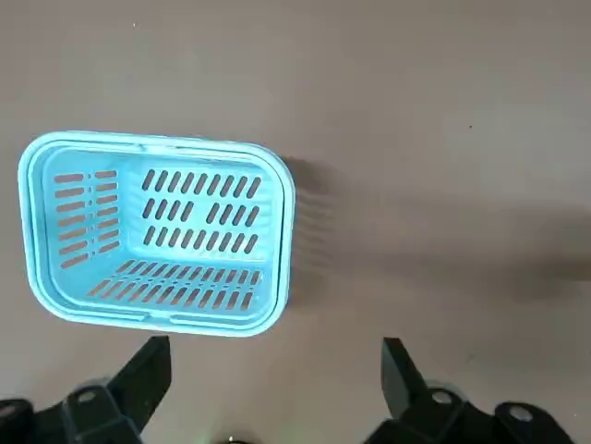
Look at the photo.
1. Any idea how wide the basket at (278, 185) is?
13 inches
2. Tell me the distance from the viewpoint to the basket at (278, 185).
16 inches
